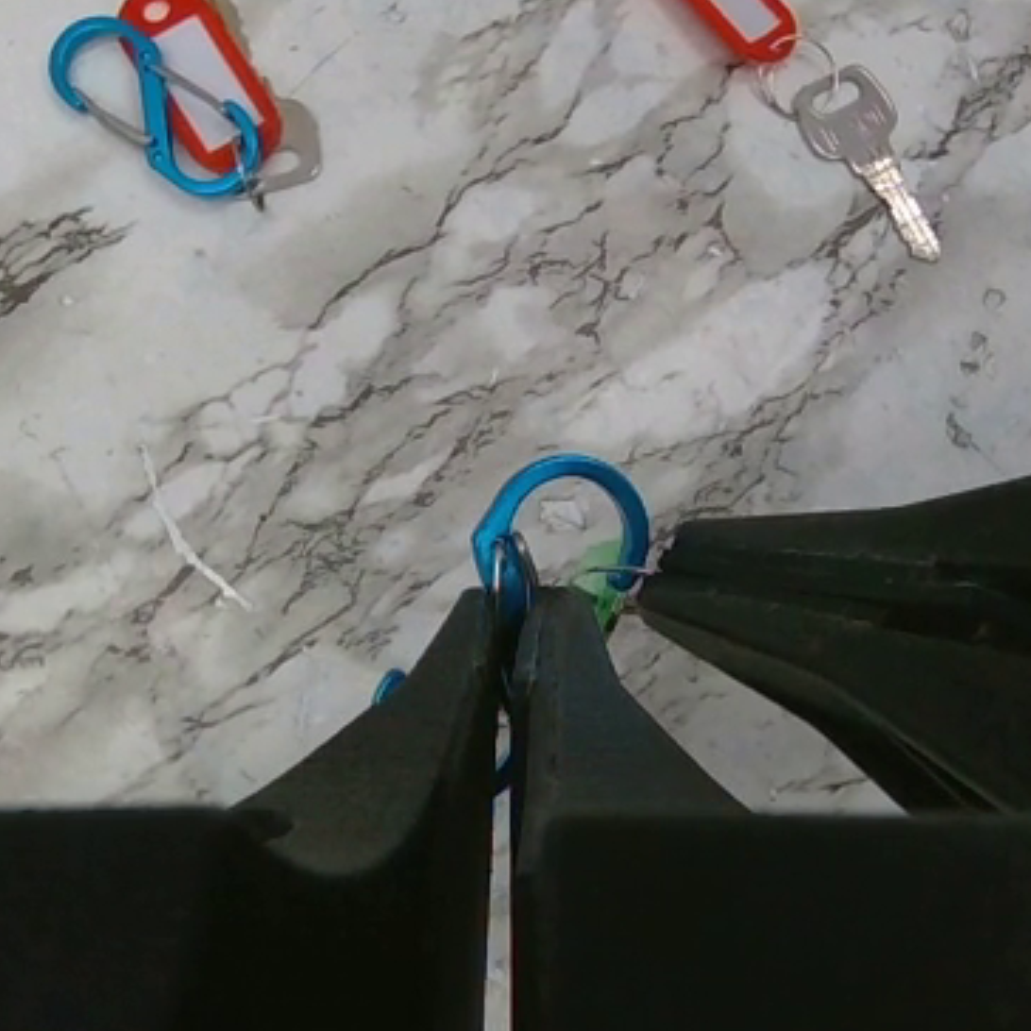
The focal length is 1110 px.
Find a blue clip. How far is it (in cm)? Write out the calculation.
Pixel: (157, 128)
Endpoints: (60, 35), (247, 177)
Size in pixels = √((247 − 60)² + (177 − 35)²) = 235 px
Real size ≈ 5.3 cm
Distance from the camera = focal length × real size ÷ size in pixels = 1110 × 5.3 ÷ 235 = 25.0 cm
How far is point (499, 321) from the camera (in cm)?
25.5
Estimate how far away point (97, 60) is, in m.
0.247
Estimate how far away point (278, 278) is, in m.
0.248
